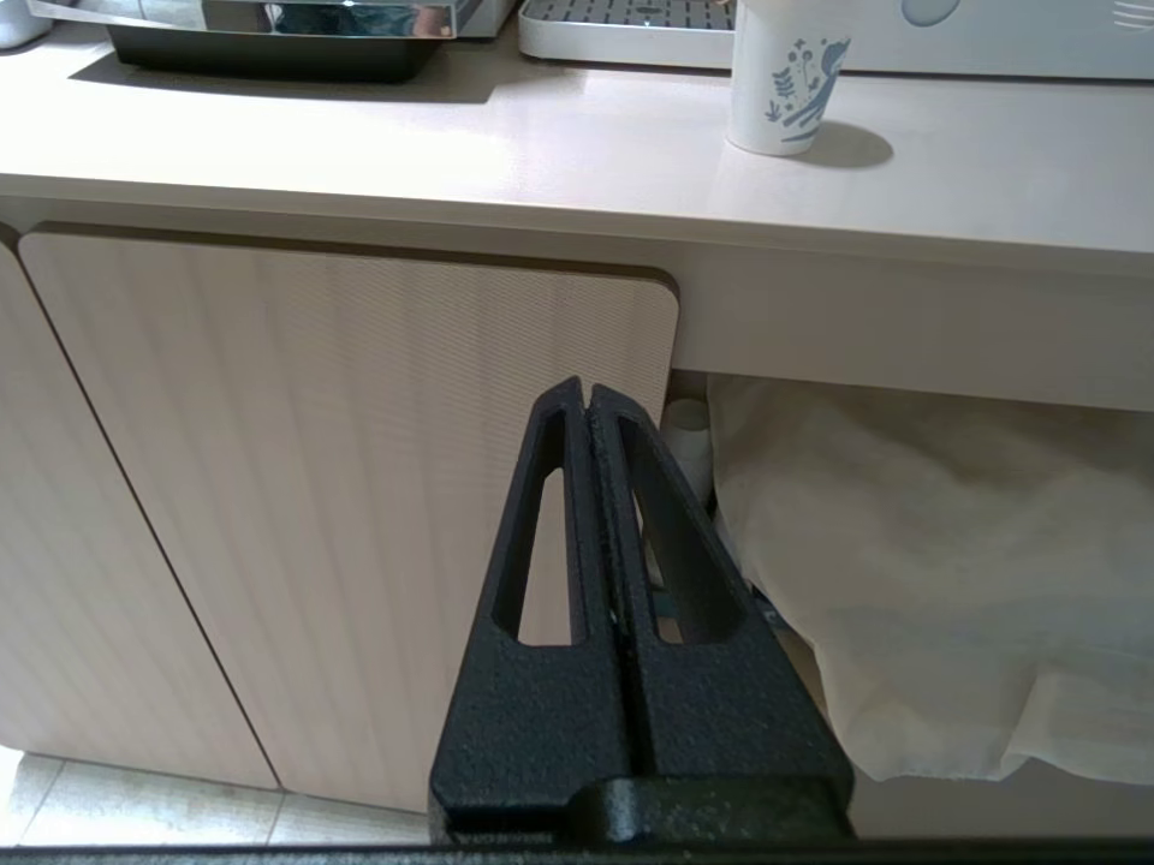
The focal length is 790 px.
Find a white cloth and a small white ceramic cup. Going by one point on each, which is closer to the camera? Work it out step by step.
White cloth: at (1017, 556), depth ≈ 68.7 cm
Small white ceramic cup: at (792, 88), depth ≈ 43.3 cm
Compare the depths: 43.3 < 68.7
Closer to the camera: small white ceramic cup
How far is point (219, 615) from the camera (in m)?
0.740
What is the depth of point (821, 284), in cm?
42.8
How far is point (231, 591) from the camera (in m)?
0.706
